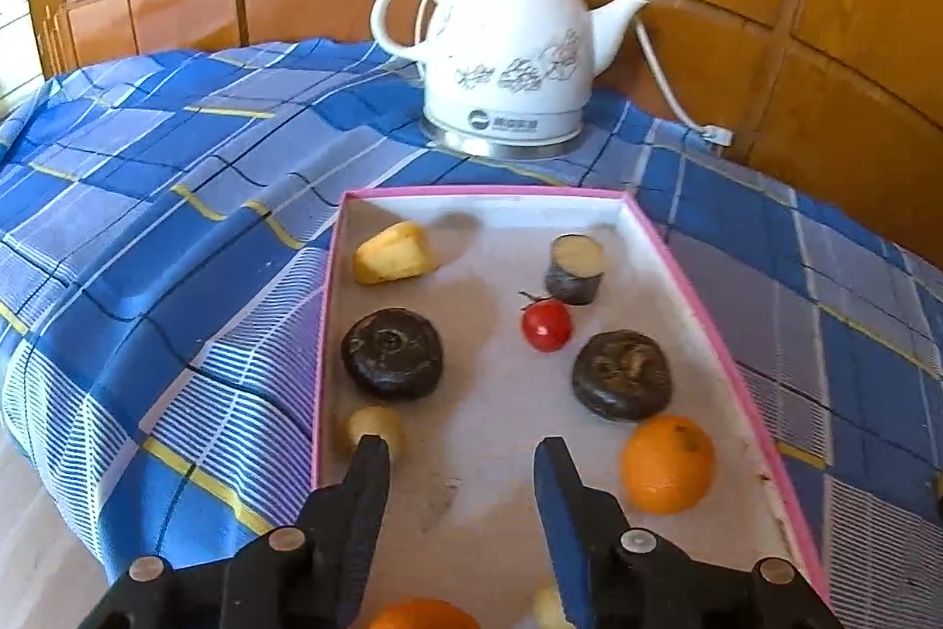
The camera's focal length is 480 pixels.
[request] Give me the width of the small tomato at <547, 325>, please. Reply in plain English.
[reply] The breadth of the small tomato at <547, 325> is about 0.026m.
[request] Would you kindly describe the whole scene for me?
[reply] A shallow box with a pink rim holds several pieces of produce, including a small red tomato and orange fruit, with a dark gripper reaching in from the bottom of the view. It rests on a checked cloth of blue, white and yellow. A white kettle with a floral design stands behind it, in front of a brown tiled wall.
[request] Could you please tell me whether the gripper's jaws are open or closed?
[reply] They are open.
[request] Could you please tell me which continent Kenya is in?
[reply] Kenya is in Africa.
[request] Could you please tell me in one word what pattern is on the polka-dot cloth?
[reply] Plaid
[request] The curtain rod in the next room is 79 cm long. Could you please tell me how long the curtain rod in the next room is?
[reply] The curtain rod in the next room is 79 cm long.
